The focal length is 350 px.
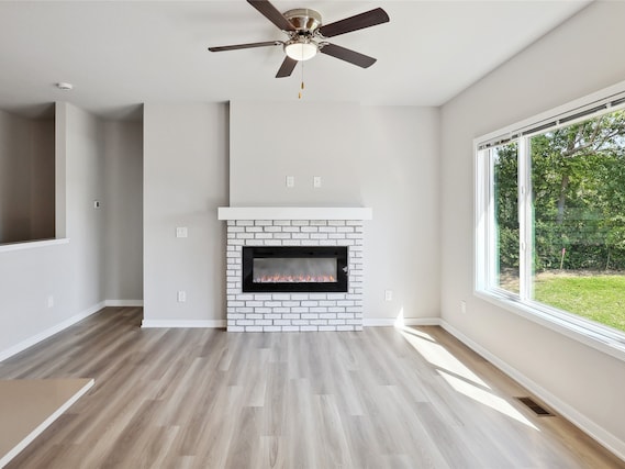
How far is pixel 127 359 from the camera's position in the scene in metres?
3.15

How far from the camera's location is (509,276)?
3210mm

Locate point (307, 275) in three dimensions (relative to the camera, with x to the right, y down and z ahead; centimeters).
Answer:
(-7, 48, 415)

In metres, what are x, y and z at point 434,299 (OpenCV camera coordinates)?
(1.48, 0.79, 4.37)

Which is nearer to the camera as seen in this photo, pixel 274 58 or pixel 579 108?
pixel 579 108

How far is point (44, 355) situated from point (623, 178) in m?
4.67

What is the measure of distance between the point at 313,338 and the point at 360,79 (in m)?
2.66

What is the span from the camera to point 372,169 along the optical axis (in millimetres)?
4290

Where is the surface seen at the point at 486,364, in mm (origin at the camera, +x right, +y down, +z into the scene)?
(1537, 1150, 3207)

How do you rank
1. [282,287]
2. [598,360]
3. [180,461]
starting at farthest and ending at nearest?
[282,287] > [598,360] > [180,461]

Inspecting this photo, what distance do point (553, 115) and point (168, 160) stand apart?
146 inches

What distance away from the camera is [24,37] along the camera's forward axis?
2.48 meters

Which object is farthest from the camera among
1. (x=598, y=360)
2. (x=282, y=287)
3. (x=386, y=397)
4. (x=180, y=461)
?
(x=282, y=287)

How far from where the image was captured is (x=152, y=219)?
4.09m

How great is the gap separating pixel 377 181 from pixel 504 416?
8.88 ft

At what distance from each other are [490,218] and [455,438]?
2.13m

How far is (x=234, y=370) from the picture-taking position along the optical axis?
2959mm

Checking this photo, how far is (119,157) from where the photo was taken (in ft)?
16.1

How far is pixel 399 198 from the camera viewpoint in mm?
4322

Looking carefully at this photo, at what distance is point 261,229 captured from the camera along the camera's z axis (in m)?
4.02

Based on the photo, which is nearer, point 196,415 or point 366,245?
point 196,415

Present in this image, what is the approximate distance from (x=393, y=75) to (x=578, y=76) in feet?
4.79

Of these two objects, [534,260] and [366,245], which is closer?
[534,260]
